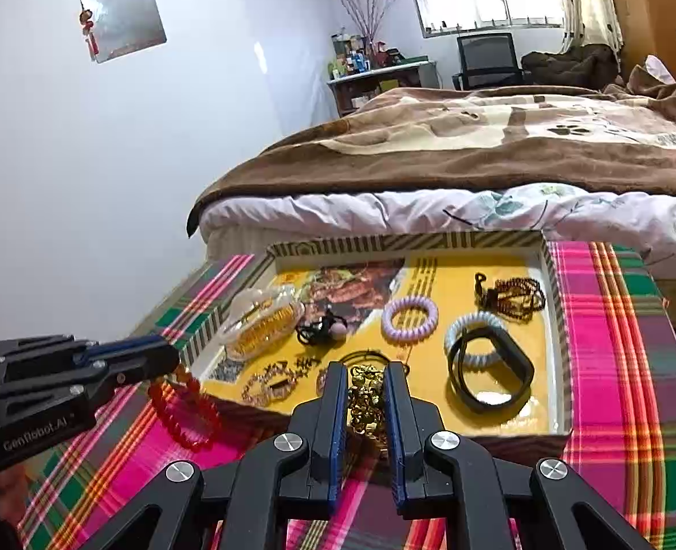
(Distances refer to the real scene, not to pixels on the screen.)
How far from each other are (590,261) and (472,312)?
150mm

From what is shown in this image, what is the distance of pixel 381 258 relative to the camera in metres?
0.401

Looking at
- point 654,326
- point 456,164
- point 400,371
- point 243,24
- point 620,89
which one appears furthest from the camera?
point 243,24

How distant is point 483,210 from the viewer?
56.9 cm

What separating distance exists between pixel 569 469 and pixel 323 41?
2940mm

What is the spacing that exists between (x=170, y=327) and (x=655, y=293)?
55.6 centimetres

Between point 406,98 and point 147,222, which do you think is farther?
point 406,98

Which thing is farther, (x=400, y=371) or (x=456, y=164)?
(x=456, y=164)

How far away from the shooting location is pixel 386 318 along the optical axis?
1.002 ft

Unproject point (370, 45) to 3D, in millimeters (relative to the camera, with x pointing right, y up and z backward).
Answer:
(230, 1866, -2415)

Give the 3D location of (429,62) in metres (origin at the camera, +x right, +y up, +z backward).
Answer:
(0.645, 1.576, -2.199)

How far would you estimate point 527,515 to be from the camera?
5.7 cm

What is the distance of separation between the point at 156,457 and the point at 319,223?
22.51 inches

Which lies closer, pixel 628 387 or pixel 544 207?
pixel 628 387

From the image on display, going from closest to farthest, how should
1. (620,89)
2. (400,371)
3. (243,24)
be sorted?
(400,371) < (620,89) < (243,24)

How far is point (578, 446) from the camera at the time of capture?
165mm

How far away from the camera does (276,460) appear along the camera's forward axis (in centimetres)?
7.1

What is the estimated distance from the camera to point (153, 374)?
0.549 ft

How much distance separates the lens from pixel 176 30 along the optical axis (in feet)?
4.246

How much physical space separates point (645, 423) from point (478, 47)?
2.724 metres

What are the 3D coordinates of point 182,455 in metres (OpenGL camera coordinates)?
(-0.134, -0.150, -0.249)

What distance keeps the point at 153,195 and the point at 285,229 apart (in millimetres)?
940

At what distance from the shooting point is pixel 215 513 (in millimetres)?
63
